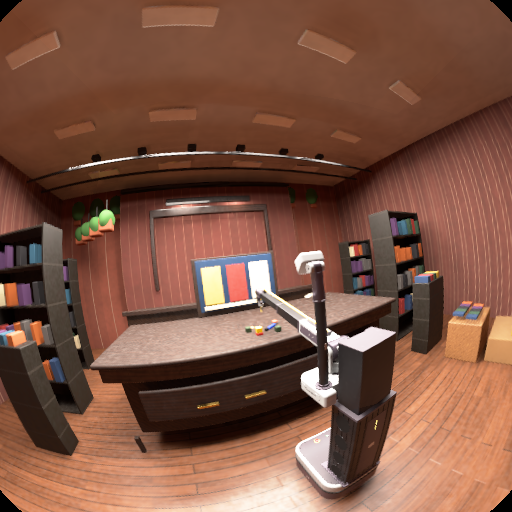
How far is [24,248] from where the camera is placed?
1458mm

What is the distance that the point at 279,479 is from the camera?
93.0 centimetres

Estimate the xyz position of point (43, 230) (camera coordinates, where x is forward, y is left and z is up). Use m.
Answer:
(1.536, 2.503, 0.300)

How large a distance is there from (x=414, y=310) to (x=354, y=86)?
11.119 ft

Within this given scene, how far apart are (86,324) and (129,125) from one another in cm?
466.5

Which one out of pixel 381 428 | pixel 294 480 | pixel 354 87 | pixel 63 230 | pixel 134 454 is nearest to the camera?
pixel 381 428

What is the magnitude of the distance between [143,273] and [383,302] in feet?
14.91

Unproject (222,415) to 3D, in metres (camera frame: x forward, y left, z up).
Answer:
(1.513, 0.307, -1.463)

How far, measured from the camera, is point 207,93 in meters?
2.15

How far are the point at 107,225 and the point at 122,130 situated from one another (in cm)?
165.6

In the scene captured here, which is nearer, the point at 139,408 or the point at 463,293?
the point at 139,408

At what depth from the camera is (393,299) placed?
6.911 feet

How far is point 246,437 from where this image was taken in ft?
4.91

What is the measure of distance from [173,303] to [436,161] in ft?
21.99

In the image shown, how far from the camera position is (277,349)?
5.349ft

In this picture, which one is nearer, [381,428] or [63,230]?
[381,428]

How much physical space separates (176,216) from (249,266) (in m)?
2.61

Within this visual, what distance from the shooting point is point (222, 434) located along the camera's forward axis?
1550mm

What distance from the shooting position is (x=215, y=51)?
4.812 ft

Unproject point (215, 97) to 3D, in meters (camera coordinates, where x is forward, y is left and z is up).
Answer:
(2.261, 0.556, 2.177)

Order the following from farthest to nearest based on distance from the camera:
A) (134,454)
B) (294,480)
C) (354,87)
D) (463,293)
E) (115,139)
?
(463,293)
(115,139)
(354,87)
(134,454)
(294,480)

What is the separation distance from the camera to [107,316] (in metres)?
4.10

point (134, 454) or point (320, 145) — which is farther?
point (320, 145)
